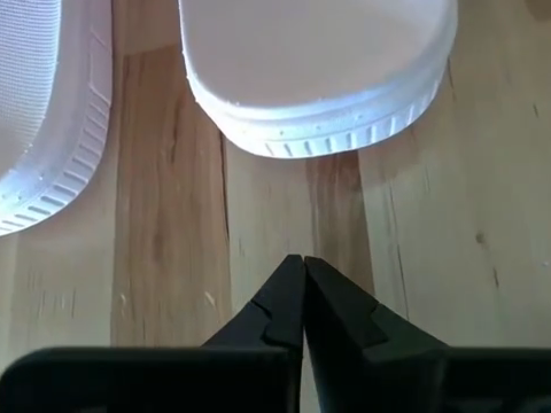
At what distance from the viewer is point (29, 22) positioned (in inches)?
5.27

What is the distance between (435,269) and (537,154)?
45mm

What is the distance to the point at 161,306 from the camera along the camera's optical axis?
0.123m

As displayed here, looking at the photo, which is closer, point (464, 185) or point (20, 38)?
point (464, 185)

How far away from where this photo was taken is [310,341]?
90mm

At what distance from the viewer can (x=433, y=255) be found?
0.353 ft

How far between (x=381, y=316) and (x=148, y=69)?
132 millimetres

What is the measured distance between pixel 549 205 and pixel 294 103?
77 millimetres

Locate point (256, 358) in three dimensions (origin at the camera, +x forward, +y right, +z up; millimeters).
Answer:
(34, -2, -14)

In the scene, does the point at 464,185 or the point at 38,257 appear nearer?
the point at 464,185

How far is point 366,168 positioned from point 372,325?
0.211 ft

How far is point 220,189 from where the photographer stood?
0.423 feet

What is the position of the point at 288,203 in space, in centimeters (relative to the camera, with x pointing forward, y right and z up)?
(12.2, 0.4, 0.1)

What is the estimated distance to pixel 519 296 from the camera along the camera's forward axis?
10.0 centimetres

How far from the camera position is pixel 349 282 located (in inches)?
3.36

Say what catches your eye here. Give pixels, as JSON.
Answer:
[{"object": "pink slides", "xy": [313, 69]}]

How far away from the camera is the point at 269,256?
0.119m
